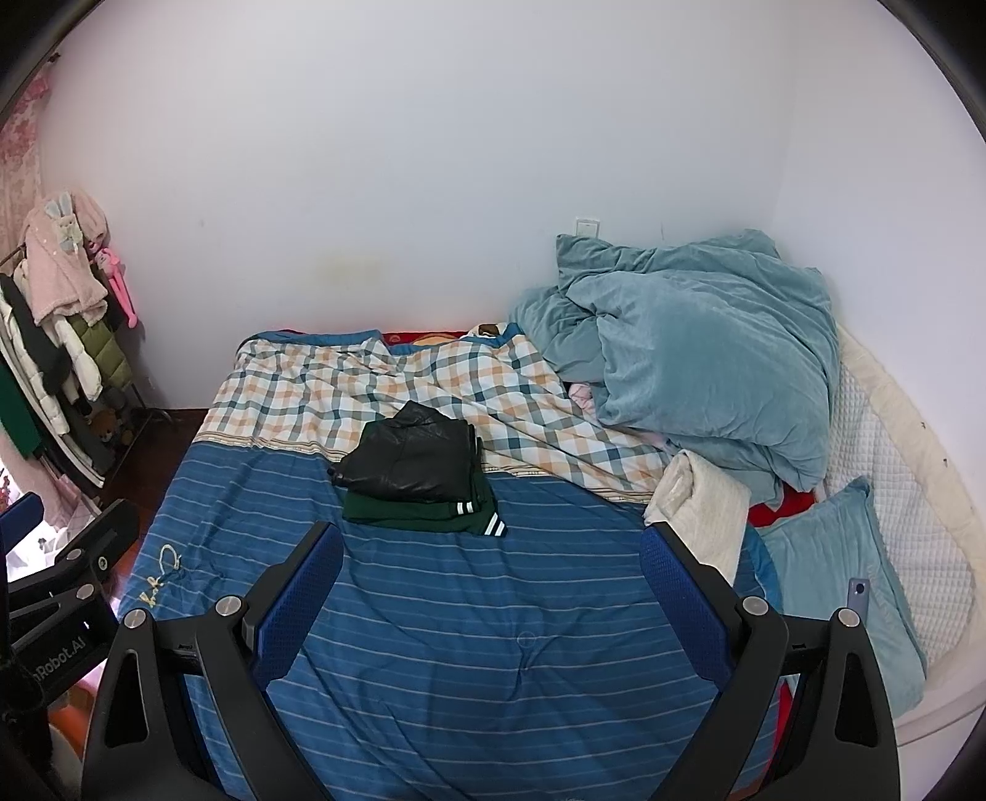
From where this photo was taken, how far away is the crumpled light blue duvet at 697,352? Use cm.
About 82.3cm.
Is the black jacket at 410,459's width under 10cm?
No.
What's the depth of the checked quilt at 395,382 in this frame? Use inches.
About 45.1in.
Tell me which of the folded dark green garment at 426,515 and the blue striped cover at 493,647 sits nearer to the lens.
The blue striped cover.
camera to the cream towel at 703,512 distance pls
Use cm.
About 87.5cm.
